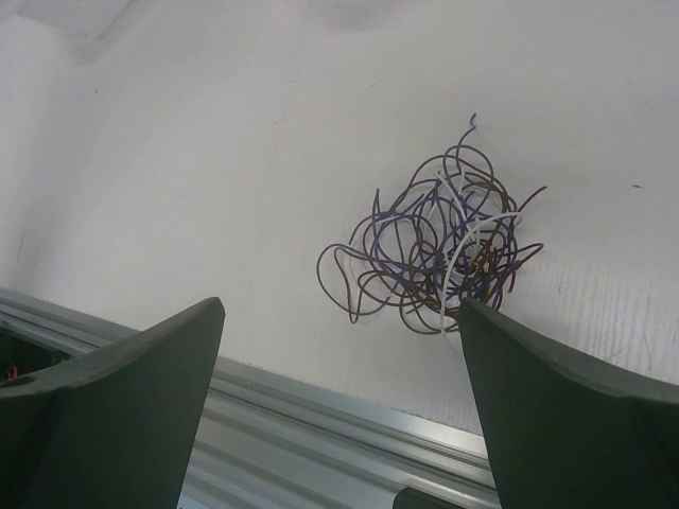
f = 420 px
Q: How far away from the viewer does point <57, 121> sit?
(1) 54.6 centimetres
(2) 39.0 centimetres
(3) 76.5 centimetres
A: (1)
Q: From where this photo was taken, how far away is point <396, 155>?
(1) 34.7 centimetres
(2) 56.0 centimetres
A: (1)
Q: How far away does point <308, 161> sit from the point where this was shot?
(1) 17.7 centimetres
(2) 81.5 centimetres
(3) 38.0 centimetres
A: (3)
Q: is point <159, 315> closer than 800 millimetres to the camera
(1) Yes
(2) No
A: (1)
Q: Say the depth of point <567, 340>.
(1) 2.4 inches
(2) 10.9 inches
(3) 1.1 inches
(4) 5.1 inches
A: (2)
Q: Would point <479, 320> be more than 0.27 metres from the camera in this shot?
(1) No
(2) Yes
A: (1)
